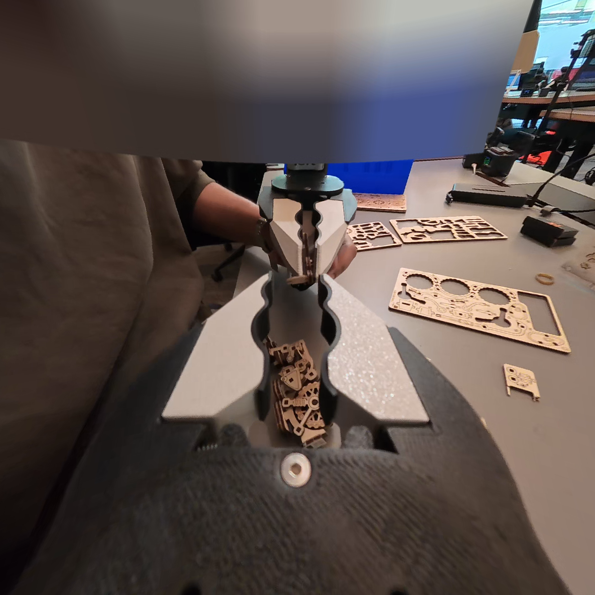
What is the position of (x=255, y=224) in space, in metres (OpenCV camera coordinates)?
(-0.058, -0.101, 0.345)

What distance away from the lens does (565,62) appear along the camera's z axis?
10.289ft

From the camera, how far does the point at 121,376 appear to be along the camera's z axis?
189 millimetres

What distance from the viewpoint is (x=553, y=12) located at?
356.0cm

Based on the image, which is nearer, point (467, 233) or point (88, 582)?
point (88, 582)

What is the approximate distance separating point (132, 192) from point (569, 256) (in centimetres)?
54.8

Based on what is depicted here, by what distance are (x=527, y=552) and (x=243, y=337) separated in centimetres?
8.0

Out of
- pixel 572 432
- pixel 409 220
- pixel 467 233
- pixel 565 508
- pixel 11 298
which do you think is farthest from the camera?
pixel 409 220

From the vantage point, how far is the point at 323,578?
0.038m

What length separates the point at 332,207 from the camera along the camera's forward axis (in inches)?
8.63

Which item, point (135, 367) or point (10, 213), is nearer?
point (10, 213)

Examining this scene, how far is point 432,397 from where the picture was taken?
0.224ft

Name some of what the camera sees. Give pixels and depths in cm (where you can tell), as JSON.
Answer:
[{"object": "punched-out sheet", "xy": [477, 309], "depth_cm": 28.4}, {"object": "rubber band", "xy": [544, 278]}, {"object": "larger built-up wooden model", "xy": [299, 390], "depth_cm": 19.2}, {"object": "grey tabletop", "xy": [496, 418], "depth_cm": 19.4}]

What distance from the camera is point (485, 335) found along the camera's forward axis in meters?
0.258

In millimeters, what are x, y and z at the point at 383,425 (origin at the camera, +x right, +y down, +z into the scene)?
(21, 32, 62)

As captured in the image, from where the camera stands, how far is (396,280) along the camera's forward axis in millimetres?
329

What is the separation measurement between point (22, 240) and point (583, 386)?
0.408 metres

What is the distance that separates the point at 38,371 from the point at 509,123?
3.747m
